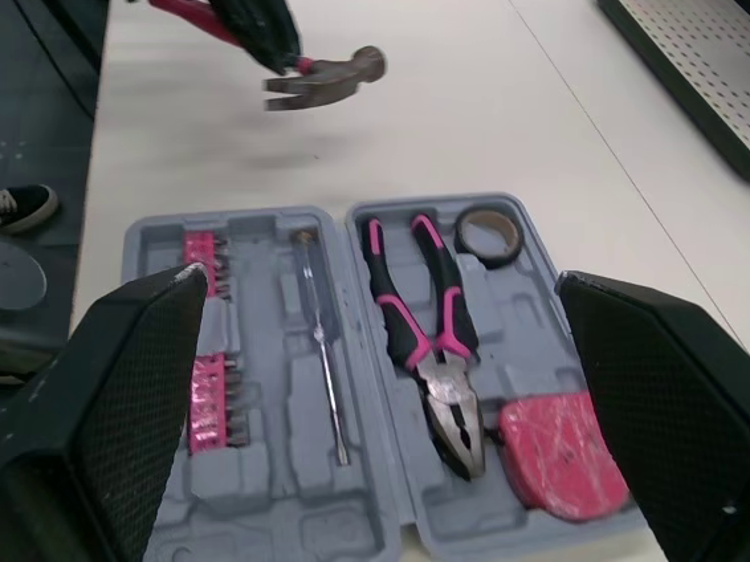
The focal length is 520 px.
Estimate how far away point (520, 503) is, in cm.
24.4
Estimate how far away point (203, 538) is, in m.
0.223
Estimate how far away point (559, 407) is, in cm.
26.5
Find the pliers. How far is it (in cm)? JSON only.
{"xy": [439, 362], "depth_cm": 28.0}
